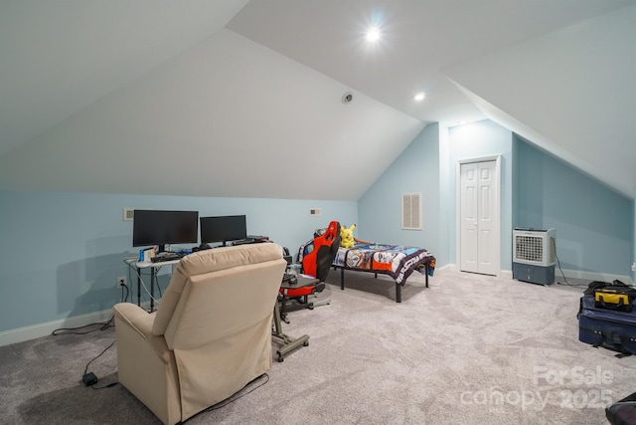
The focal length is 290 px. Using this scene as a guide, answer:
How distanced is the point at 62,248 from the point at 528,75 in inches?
197

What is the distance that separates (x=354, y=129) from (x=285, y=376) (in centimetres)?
370

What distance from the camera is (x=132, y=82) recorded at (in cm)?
255

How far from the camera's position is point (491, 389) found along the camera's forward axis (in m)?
2.01

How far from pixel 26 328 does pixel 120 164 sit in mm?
1824

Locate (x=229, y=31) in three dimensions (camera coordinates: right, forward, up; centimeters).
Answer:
(-80, 258, 163)

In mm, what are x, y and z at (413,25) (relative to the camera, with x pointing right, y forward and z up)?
(835, 2488, 1627)

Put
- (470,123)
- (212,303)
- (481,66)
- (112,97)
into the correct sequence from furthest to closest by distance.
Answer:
(470,123) → (481,66) → (112,97) → (212,303)

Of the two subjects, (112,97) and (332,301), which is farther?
(332,301)

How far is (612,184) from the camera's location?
12.5ft

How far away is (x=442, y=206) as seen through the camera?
17.9 feet

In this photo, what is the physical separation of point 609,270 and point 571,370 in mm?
3583

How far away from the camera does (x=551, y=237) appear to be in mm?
4559

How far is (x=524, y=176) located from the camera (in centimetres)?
527

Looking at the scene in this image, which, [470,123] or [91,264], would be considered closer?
[91,264]

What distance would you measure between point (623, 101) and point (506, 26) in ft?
3.66

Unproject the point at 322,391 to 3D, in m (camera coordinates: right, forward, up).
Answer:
(0.03, 2.00, -1.25)

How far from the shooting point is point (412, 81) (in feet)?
12.0

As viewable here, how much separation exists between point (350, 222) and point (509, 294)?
327cm

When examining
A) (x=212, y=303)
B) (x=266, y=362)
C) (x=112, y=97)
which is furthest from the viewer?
(x=112, y=97)

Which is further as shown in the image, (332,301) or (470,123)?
(470,123)

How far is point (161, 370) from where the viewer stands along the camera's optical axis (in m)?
1.61

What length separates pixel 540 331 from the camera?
2.90m
